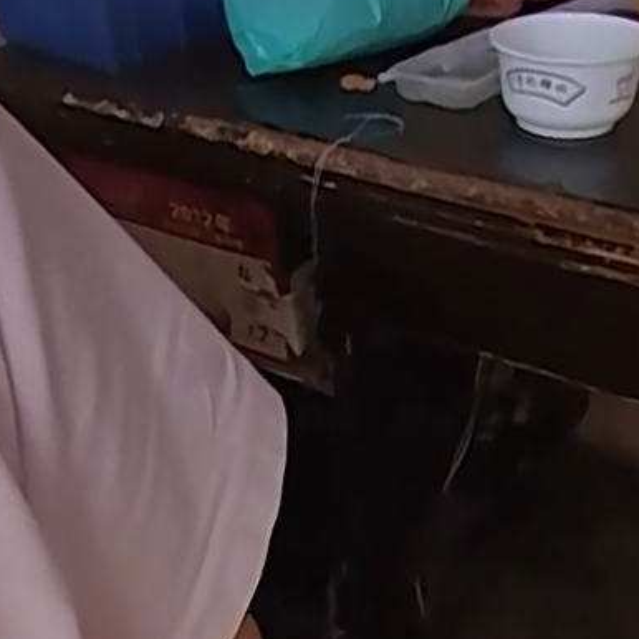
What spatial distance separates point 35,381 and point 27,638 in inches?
2.01

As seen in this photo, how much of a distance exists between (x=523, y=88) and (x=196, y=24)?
291mm

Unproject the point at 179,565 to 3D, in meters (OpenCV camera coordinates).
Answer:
(-0.036, 0.063, 0.269)

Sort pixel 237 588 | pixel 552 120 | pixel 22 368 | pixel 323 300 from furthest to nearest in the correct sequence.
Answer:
pixel 323 300, pixel 552 120, pixel 237 588, pixel 22 368

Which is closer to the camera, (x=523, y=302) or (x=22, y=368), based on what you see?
(x=22, y=368)

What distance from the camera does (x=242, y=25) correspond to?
0.852m

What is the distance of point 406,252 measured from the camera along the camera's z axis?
0.743 metres

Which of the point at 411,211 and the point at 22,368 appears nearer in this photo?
the point at 22,368

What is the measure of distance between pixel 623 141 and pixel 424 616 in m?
0.698

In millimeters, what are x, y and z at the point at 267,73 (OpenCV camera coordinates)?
(-42, -198, 846)

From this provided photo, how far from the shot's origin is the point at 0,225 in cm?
21.0

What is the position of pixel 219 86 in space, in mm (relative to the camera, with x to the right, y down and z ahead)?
(-81, -187, 847)

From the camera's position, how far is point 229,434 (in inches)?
11.81

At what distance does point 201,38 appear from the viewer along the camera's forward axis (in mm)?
865

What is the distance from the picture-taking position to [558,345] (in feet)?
2.407

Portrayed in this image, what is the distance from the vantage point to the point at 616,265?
2.123 ft

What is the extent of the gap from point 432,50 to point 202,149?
0.675 feet

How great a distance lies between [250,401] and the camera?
0.309 m

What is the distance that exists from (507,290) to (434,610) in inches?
25.05

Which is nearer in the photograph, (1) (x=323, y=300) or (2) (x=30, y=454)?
(2) (x=30, y=454)

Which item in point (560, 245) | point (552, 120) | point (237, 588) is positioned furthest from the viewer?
point (552, 120)

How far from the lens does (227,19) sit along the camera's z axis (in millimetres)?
860

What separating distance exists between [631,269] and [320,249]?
245 mm
